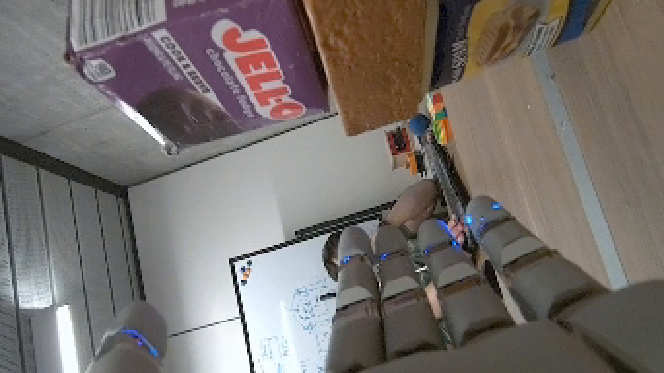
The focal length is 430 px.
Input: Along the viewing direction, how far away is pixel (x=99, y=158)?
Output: 230.8 cm
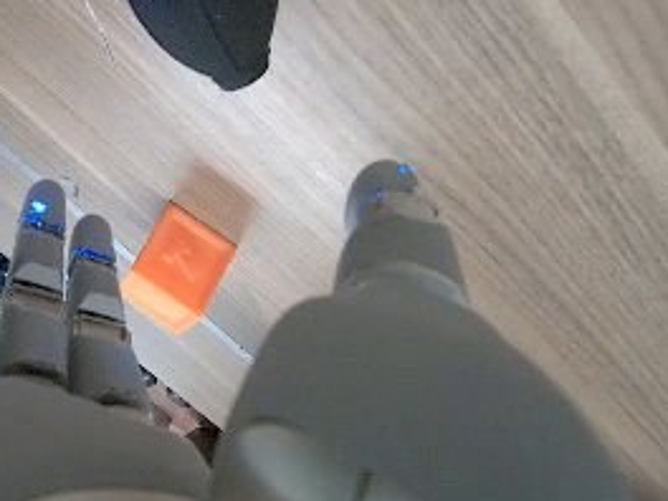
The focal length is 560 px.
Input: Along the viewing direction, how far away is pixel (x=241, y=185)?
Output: 32.9 cm
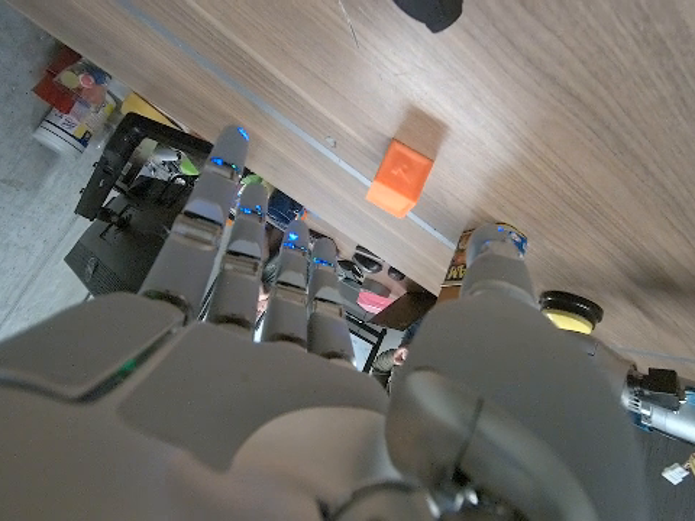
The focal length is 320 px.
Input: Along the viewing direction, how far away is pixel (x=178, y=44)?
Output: 41.9 cm
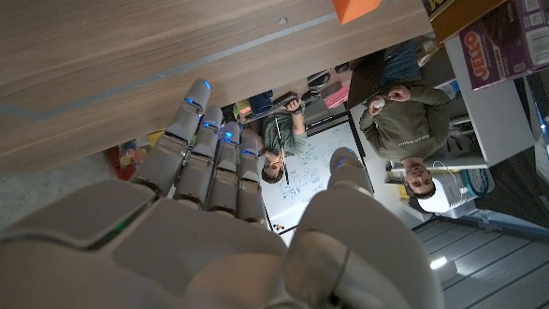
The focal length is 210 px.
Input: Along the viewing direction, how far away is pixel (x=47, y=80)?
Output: 24.5 cm
